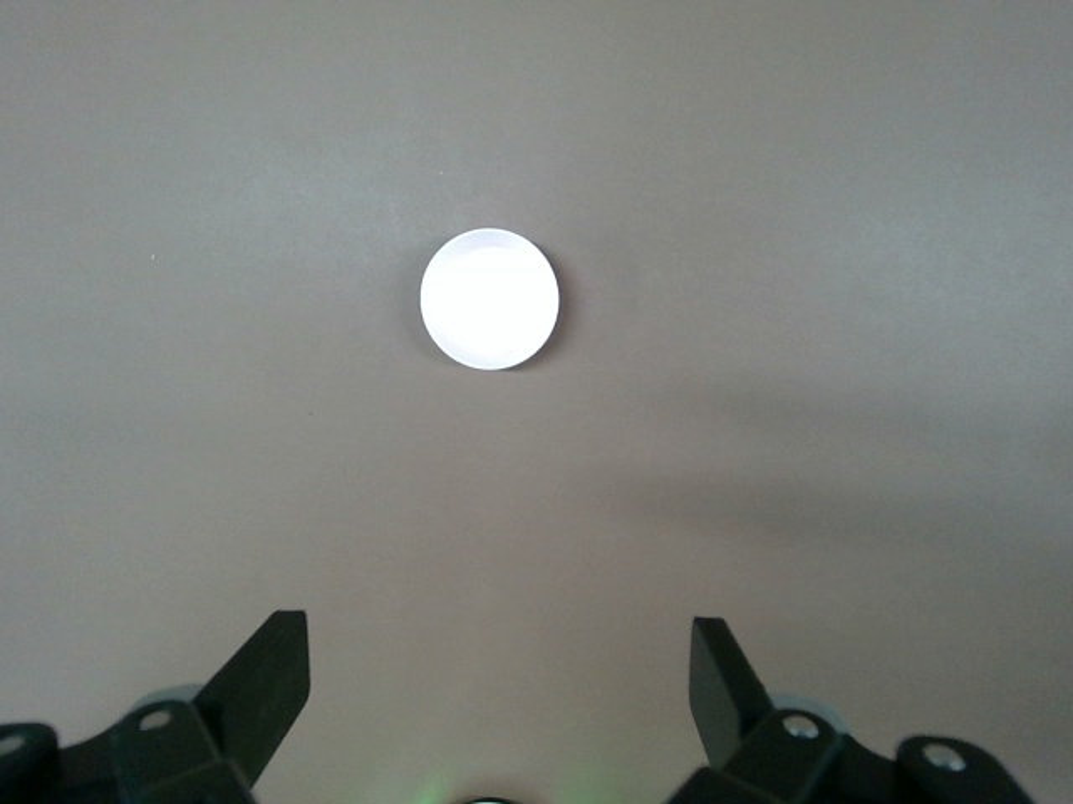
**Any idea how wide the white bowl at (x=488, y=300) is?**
123 millimetres

